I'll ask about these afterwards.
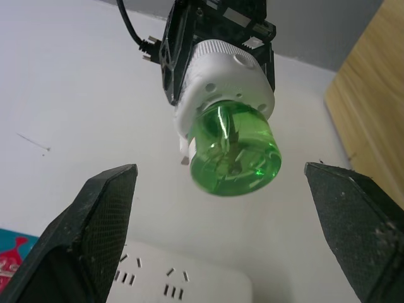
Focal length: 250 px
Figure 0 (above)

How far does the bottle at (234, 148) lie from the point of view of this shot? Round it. About 12 cm.
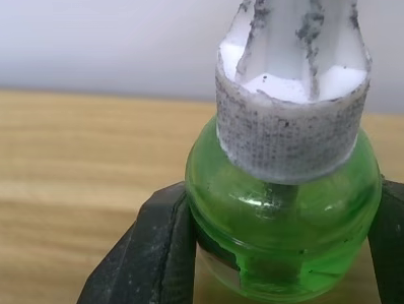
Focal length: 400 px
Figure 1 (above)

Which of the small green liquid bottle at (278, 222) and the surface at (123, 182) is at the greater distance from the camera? The more distant is the surface at (123, 182).
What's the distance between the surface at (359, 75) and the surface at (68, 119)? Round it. Around 13 cm.
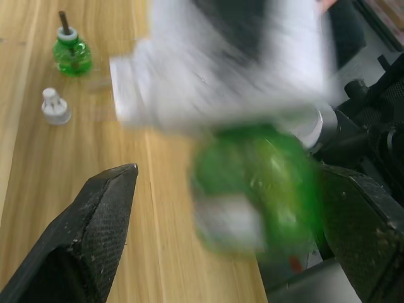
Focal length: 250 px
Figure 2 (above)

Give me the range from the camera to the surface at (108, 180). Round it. Depth: 8 cm.
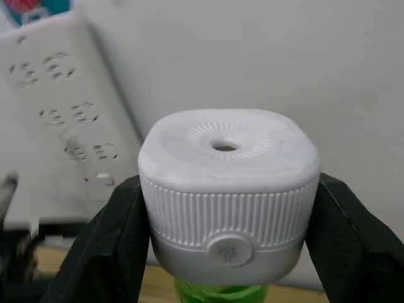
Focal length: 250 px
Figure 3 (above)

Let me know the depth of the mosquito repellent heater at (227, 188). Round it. It's 6 cm away.
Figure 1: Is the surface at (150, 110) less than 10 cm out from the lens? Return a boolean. false
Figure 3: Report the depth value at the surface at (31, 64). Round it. 21 cm or so.
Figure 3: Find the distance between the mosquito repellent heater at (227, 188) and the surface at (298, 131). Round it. Close to 4 cm.
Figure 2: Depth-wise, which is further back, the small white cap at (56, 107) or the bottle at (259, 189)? the small white cap
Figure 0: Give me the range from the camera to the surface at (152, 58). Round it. 23 cm.
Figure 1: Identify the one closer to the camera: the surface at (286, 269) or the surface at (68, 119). The closer one is the surface at (286, 269).
